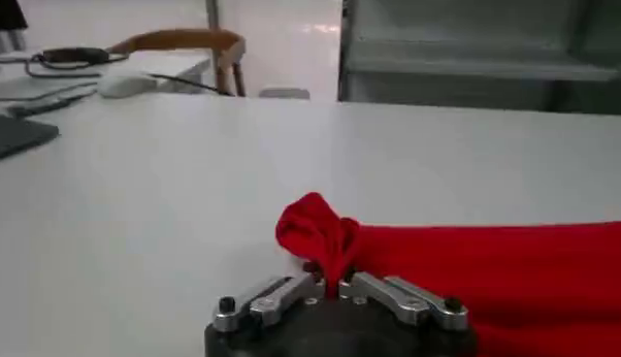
* **far object the spot at pixel (248, 160) vs the spot at pixel (614, 354):** spot at pixel (248, 160)
* **the spot at pixel (285, 89) depth (from camera) (inches):** 68
* **the spot at pixel (181, 258) observed depth (inches):** 10
* **Euclidean distance the spot at pixel (285, 89) to the spot at pixel (248, 160) (inches):** 55
